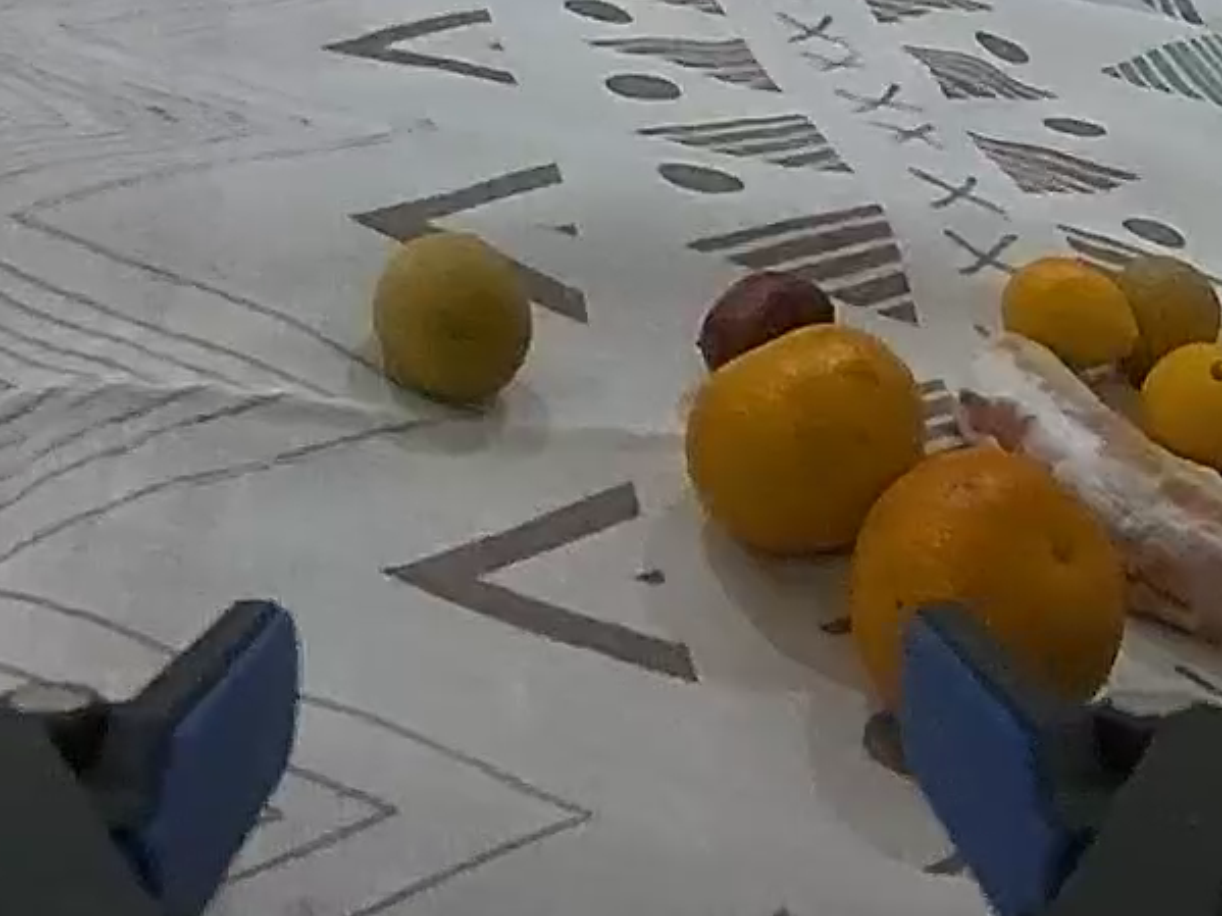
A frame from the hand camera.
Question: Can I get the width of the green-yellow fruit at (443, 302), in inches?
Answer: 1.0in

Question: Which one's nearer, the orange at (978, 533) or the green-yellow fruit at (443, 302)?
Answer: the orange

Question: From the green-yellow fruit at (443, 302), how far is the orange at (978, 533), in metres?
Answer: 0.095m

